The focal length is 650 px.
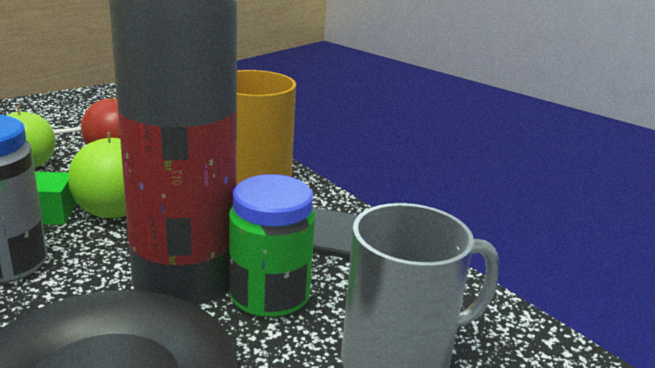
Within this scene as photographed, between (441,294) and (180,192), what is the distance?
202 mm

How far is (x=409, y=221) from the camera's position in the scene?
0.474 m

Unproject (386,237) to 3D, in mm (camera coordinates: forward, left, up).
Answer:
(478, -43, -40)

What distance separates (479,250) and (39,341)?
31.9cm

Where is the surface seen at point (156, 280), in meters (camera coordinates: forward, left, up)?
(0.513, 0.135, -0.076)

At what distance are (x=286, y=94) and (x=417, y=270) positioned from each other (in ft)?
1.057

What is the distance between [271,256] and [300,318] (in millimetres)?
66

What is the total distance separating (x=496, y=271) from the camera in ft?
1.550

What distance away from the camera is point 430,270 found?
1.318ft

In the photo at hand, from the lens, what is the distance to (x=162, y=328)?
19.07 inches

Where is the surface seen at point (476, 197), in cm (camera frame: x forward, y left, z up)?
(267.0, -61.4, -5.6)

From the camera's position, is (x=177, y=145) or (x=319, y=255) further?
(x=319, y=255)

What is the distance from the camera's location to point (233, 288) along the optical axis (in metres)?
0.516

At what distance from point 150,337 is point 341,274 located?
0.579 ft

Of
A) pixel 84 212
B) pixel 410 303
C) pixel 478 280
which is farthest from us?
pixel 84 212

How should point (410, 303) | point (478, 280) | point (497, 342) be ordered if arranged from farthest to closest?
point (478, 280) → point (497, 342) → point (410, 303)

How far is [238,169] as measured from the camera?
0.690m

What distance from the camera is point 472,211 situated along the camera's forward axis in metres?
2.558

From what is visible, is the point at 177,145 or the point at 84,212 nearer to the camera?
the point at 177,145

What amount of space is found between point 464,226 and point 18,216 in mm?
345

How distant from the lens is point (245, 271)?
19.55 inches

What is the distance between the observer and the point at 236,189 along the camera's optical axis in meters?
0.496
